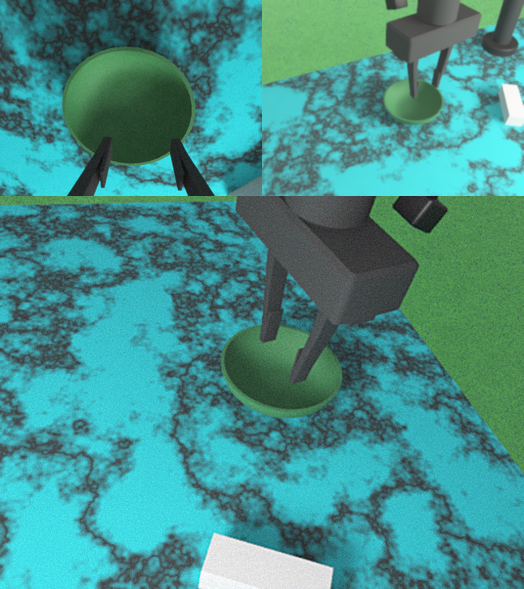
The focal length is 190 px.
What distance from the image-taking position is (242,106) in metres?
0.187

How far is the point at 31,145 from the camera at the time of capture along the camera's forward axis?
227 millimetres

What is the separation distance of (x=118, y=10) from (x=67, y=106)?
94 mm

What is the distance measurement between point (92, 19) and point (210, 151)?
7.30 inches

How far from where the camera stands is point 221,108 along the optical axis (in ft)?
0.621

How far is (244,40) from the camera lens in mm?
163

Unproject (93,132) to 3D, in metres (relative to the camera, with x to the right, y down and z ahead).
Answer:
(-0.039, 0.035, 0.192)

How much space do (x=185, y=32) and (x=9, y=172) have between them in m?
0.274

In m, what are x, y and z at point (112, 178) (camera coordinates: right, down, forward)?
(-0.024, 0.104, 0.238)

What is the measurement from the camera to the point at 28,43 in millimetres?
179

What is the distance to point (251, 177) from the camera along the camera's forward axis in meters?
0.221

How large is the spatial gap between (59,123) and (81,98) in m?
0.054

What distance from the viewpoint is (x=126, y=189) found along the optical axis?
0.244 m

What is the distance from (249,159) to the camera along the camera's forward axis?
0.211 m

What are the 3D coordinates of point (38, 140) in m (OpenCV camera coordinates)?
(-0.110, 0.050, 0.223)

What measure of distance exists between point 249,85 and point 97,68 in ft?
0.474

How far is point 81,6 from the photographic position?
0.163m

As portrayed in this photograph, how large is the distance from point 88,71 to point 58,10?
0.193 ft
